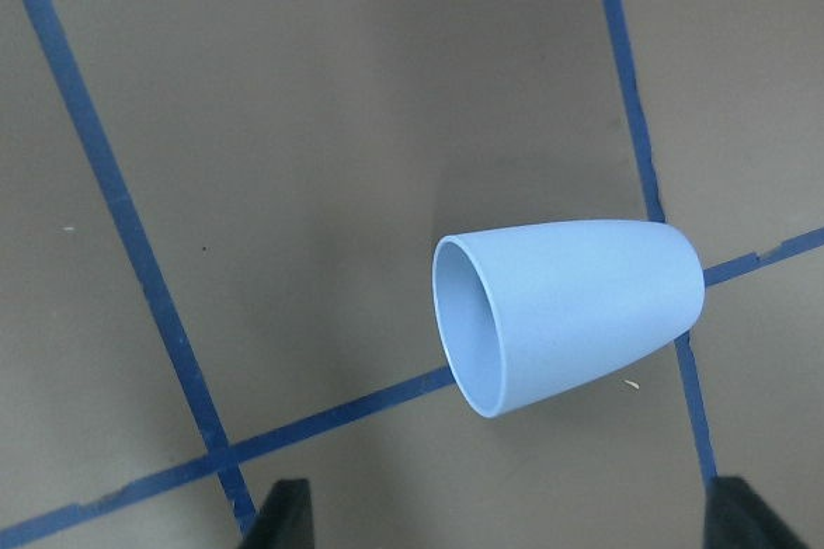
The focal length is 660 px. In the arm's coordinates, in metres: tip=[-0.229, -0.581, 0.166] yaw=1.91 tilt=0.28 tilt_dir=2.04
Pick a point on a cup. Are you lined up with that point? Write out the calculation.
Cup: at (550, 305)
Spot straight below the gripper: (398, 360)
Offset right in the picture ≈ 0.048 m
Offset up in the picture ≈ 0.033 m
Picture right, in the arm's axes = (cos(yaw), sin(yaw)) = (cos(1.91), sin(1.91)) = (-0.333, 0.943)
Picture up, in the arm's axes = (-sin(yaw), cos(yaw)) = (-0.943, -0.333)
Move = offset right × picture right + offset up × picture up = 0.048 × (-0.333, 0.943) + 0.033 × (-0.943, -0.333) = (-0.047, 0.034) m
Target = tip + move = (-0.229, -0.581) + (-0.047, 0.034) = (-0.276, -0.547) m
Length of the move = √((-0.047)² + 0.034²) = 0.058 m
Lined up (within 0.02 m)? 0.058 ≥ 0.02, so no
